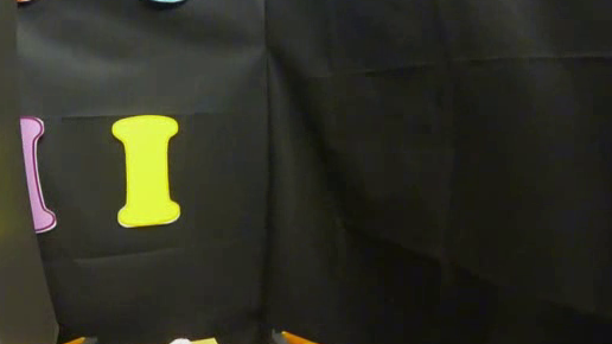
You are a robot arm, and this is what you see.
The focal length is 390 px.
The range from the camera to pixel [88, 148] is 76 centimetres.
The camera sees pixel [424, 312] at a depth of 70 centimetres.
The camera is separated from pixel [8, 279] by 37 centimetres.
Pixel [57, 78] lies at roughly 70 centimetres from the camera.
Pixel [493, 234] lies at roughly 58 centimetres from the camera.
